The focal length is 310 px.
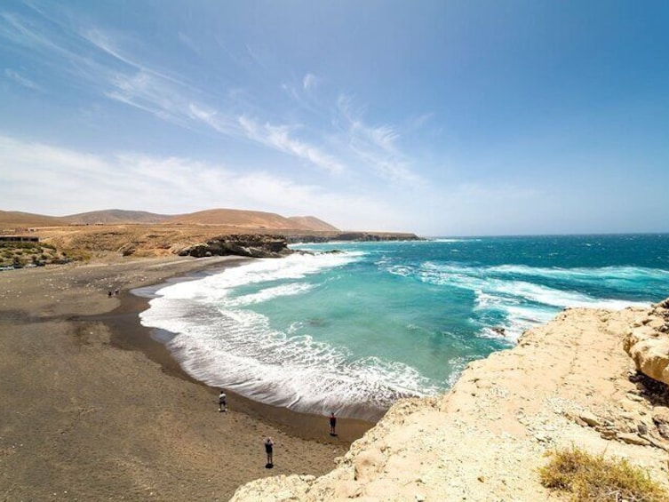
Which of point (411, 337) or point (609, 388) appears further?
point (411, 337)

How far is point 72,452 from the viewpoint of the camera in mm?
10378

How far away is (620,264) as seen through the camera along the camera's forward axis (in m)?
61.4

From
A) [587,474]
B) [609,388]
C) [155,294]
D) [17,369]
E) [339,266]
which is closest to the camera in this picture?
[587,474]

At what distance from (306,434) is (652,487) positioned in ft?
32.0

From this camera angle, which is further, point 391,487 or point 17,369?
point 17,369

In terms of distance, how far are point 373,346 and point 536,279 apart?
3627 centimetres

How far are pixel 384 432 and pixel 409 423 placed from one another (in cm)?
81

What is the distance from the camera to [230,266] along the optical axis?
59207 millimetres

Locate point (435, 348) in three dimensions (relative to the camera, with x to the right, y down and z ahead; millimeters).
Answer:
(6272, 6110, 19633)

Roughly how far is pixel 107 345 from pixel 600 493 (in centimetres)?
2368

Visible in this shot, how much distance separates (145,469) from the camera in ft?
32.1

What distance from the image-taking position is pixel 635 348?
1107cm

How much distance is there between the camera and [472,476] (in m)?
6.28

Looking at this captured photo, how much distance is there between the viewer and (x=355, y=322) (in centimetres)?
2508

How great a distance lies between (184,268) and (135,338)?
33808 mm

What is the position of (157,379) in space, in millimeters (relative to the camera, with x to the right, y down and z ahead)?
(-8861, 6483, 15482)

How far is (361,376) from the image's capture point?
16118mm

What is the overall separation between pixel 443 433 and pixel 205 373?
1285 cm

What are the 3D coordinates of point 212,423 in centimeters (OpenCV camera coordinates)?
(-487, 691, 1239)

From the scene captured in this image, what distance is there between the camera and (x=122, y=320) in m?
24.5

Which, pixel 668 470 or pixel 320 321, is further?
pixel 320 321

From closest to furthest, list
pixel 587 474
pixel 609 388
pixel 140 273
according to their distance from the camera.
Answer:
pixel 587 474 < pixel 609 388 < pixel 140 273
